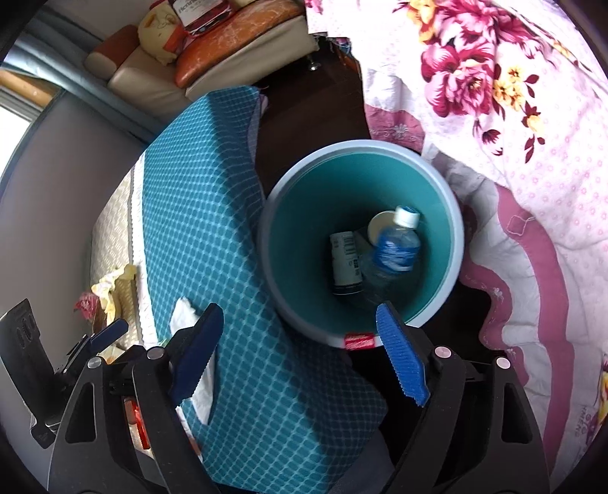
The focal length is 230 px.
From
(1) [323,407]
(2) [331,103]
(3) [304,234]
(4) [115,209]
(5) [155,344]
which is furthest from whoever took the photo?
(2) [331,103]

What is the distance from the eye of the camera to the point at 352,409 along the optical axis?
21.4 cm

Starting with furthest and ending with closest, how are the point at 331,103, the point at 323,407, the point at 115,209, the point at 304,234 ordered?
the point at 331,103 → the point at 115,209 → the point at 304,234 → the point at 323,407

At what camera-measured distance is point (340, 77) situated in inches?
35.56

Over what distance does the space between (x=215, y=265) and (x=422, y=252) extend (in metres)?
0.32

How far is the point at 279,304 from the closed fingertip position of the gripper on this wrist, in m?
0.11

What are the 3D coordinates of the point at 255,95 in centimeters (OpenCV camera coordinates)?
(-9.5, -32.1, 42.1)

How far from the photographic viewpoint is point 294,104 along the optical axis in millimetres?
977

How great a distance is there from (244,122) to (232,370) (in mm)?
437

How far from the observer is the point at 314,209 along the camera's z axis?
13.64 inches

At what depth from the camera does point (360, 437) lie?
18.3cm

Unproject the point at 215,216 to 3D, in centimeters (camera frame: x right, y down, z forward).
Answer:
(-9.6, -3.2, 25.0)

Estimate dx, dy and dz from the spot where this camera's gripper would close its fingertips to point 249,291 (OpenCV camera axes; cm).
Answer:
(-4.9, 0.7, 8.3)

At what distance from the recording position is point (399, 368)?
8.0 cm

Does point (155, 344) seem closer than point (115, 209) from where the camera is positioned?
Yes

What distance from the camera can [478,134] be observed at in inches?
6.87

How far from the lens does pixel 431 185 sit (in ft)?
0.74

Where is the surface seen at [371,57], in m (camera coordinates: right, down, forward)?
(0.117, -0.308, 0.278)

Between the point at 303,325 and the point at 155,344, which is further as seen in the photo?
the point at 155,344

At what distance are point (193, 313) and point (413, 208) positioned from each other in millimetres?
320

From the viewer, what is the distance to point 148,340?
0.866 ft

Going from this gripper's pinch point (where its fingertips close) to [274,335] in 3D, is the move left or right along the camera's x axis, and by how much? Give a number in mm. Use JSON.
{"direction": "left", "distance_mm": 24}

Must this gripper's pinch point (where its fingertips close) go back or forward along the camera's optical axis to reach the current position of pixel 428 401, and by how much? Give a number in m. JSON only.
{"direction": "back", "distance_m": 0.078}

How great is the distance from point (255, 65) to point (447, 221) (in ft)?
3.42

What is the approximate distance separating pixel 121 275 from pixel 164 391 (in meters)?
0.33

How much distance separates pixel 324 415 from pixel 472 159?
0.32m

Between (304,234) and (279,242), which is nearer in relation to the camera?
(279,242)
